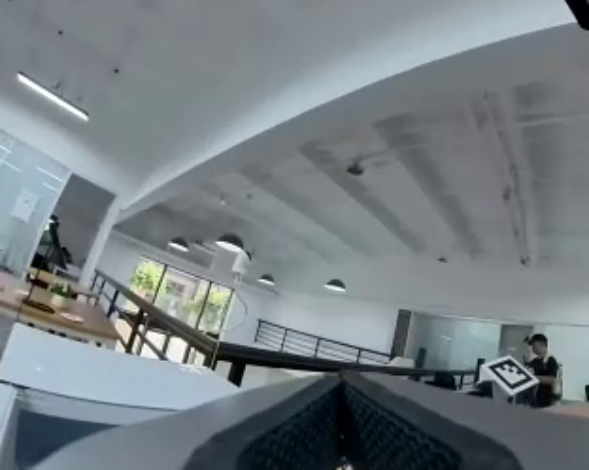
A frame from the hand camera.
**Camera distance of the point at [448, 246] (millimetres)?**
5596 mm

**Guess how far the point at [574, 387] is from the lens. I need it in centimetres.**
334.8 cm

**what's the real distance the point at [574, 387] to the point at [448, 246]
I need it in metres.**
3.817 m

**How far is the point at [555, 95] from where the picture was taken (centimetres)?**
177.9 cm

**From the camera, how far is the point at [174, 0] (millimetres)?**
2354 mm

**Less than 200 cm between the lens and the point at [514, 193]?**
no

